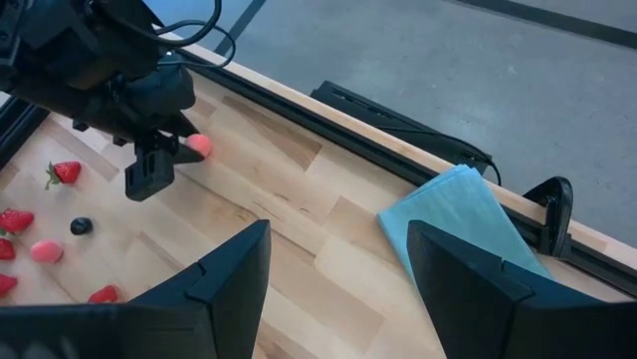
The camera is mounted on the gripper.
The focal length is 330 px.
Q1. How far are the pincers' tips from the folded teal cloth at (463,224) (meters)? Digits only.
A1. 0.269

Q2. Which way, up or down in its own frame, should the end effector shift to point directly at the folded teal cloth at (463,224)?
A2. down

